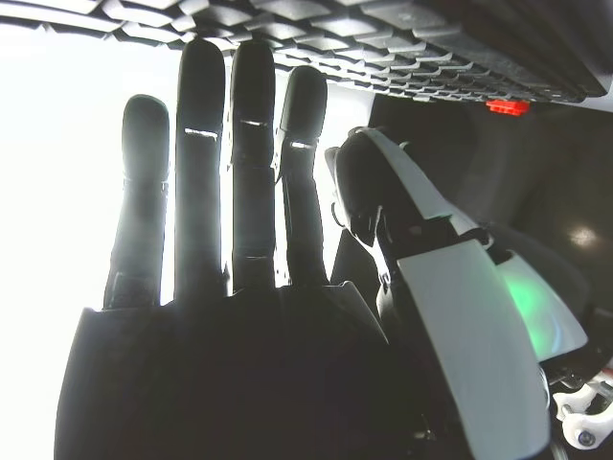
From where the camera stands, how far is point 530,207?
46.2 centimetres

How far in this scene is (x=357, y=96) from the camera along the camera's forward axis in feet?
1.390
